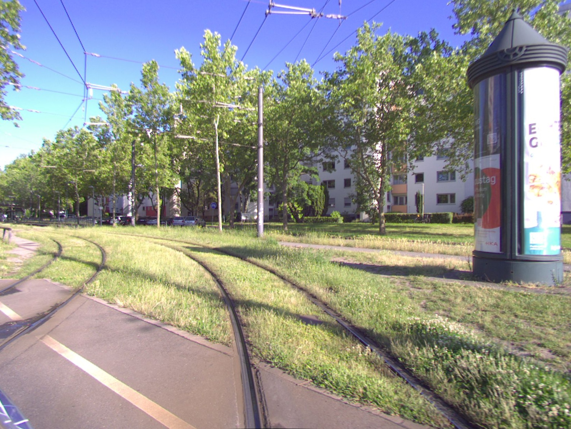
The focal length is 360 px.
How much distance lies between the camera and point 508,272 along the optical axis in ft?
22.4

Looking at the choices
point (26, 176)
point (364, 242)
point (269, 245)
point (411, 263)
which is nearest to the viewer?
point (411, 263)

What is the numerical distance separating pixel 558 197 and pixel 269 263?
640cm

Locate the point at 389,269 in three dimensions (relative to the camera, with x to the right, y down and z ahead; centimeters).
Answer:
(246, 126, 857)

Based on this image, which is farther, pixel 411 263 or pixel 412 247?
pixel 412 247

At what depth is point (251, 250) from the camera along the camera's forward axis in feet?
41.5

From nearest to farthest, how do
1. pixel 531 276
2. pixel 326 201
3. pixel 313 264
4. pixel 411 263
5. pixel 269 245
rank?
pixel 531 276
pixel 313 264
pixel 411 263
pixel 269 245
pixel 326 201

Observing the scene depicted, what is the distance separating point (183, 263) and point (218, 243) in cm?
563

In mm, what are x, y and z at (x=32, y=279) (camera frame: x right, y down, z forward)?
(-5396, 1346, 7432)

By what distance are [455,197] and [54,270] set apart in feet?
160

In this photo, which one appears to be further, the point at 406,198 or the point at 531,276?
the point at 406,198

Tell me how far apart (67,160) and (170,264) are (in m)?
43.1

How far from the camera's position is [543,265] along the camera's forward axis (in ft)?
21.6

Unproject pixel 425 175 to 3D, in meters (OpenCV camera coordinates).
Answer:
(17.82, -4.79, 46.09)

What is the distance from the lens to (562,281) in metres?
6.48

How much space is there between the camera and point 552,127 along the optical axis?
21.9 ft

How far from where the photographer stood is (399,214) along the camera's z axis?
43170 millimetres

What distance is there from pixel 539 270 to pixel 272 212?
182 ft

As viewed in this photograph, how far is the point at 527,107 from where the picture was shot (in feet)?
22.0

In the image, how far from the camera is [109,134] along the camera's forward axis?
3570 cm

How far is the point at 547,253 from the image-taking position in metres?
6.64

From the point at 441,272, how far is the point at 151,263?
6.72m

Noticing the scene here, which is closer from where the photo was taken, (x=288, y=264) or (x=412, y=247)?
(x=288, y=264)
